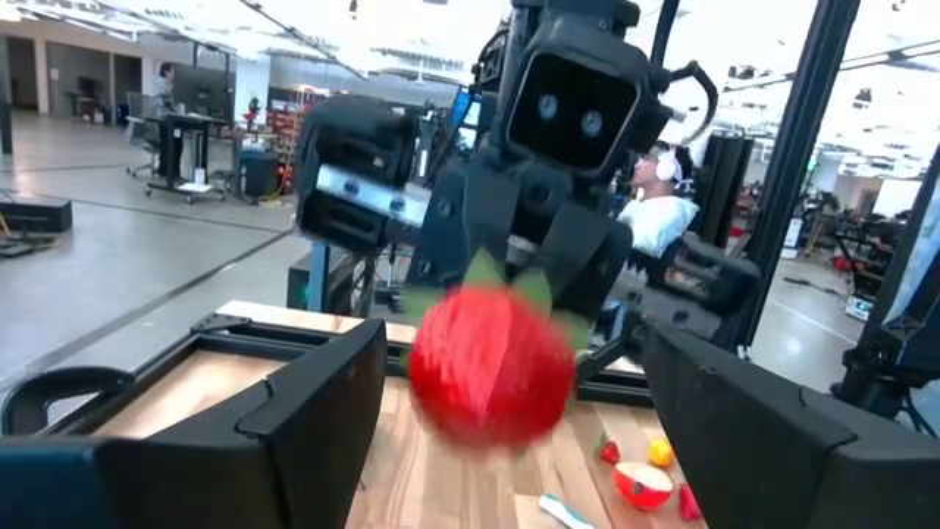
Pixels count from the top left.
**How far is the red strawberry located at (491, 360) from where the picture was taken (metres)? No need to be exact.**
Approximately 0.08 metres.

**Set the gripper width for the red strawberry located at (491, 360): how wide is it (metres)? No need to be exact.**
Approximately 0.03 metres.

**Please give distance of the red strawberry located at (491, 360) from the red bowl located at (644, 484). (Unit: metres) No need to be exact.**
Approximately 0.46 metres.

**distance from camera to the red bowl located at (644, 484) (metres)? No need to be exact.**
Approximately 0.46 metres.

